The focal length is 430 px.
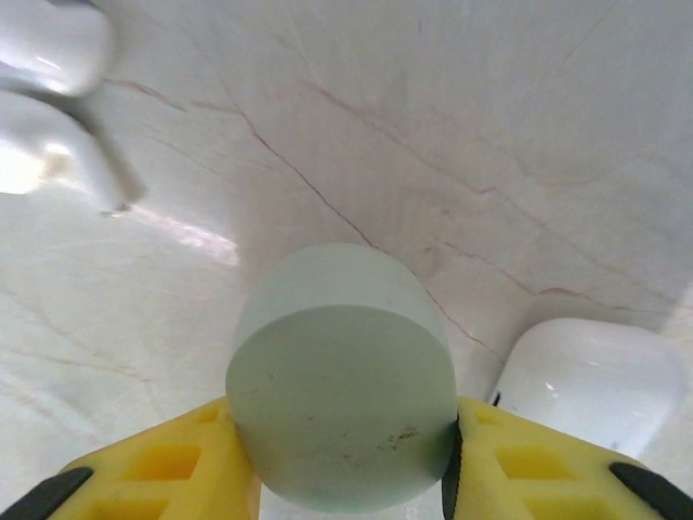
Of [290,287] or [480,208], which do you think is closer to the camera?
[290,287]

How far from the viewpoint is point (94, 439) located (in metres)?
0.141

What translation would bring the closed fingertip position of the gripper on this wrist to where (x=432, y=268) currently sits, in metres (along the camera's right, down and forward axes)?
(0.023, -0.033, 0.019)

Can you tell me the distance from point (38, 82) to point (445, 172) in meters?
0.091

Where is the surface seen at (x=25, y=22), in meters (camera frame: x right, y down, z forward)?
(-0.061, -0.046, 0.081)

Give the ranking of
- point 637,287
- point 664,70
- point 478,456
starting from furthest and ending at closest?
1. point 637,287
2. point 664,70
3. point 478,456

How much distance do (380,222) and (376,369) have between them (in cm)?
4.5

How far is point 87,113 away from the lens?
9.4 centimetres

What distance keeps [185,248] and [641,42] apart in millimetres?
113

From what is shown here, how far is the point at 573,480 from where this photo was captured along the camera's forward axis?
0.197ft

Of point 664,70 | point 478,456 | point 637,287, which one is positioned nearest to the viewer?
point 478,456

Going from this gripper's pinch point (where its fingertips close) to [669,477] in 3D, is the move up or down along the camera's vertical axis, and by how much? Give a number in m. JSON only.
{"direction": "down", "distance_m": 0.043}

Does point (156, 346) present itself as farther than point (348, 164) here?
Yes

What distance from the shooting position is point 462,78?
9.1cm

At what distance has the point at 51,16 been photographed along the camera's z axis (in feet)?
0.272

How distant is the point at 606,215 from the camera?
10.6 centimetres

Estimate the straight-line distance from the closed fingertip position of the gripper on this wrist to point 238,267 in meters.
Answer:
0.048

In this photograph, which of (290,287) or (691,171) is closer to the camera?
(290,287)

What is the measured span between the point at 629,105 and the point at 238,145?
8.8 cm

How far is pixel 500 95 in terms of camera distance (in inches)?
3.66

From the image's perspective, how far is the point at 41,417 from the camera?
0.446 feet

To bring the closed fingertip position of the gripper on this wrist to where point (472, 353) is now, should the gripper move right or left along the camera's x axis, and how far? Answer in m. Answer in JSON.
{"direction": "right", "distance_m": 0.037}

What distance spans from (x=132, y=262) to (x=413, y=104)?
80mm

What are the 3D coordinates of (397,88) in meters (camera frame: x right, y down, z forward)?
(0.012, -0.038, 0.092)

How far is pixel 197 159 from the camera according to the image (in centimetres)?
9.9

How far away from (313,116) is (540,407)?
92 mm

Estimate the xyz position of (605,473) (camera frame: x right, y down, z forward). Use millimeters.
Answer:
(38, 30, 60)
